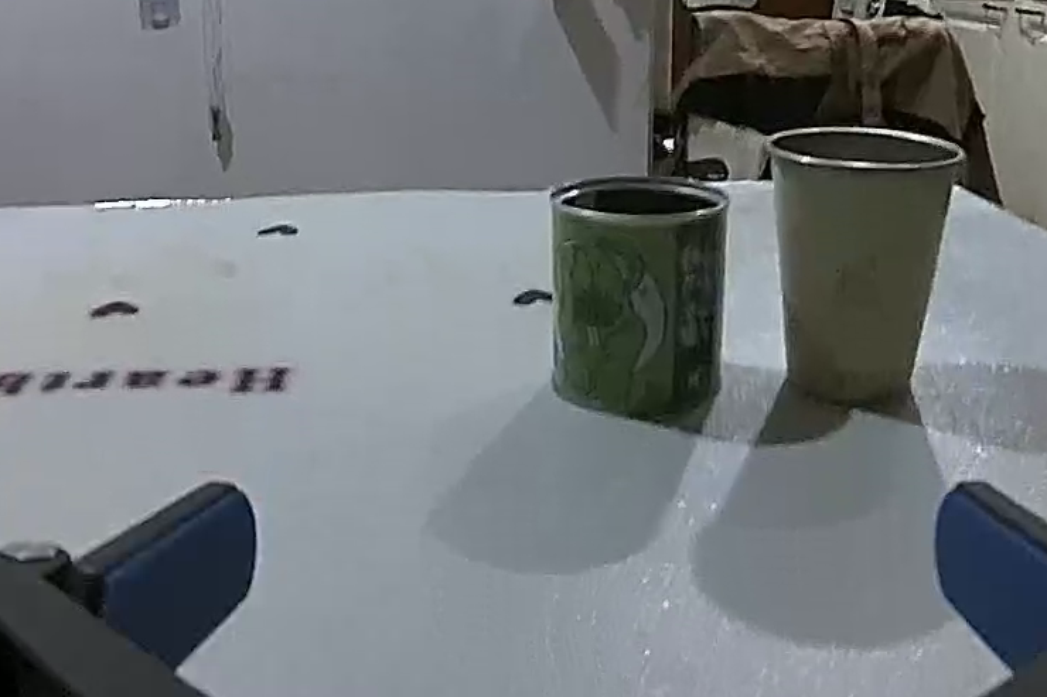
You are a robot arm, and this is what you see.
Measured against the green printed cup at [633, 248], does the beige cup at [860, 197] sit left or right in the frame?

Right

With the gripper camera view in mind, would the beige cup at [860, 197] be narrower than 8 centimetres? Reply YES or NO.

YES

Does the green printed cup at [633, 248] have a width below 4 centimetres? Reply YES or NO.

NO

